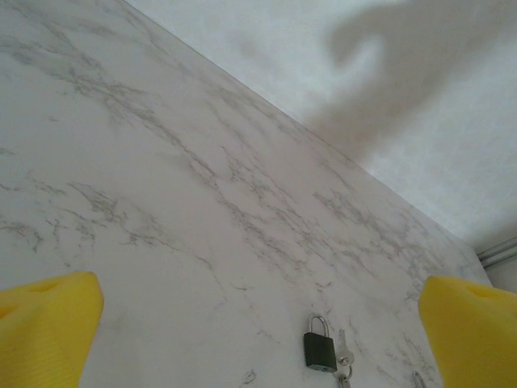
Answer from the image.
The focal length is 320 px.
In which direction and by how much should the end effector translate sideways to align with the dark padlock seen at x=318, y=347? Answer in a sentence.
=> The side-to-side move that centers the gripper on the dark padlock seen at x=318, y=347 is 2.1 in to the right.
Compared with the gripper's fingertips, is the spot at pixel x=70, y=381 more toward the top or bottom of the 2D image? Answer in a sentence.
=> The spot at pixel x=70, y=381 is nearer the bottom of the 2D image than the gripper's fingertips.
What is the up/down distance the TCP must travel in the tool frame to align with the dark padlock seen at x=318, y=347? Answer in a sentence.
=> Measured in the wrist cam image, the dark padlock seen at x=318, y=347's vertical distance from the end effector's aim line is 7.5 in down.
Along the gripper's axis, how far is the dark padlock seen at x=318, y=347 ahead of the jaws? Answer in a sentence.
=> In the gripper's forward direction, the gap from the tips to the dark padlock seen at x=318, y=347 measures 4.4 in.
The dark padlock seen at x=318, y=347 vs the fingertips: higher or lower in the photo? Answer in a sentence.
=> The dark padlock seen at x=318, y=347 is lower in the photo.
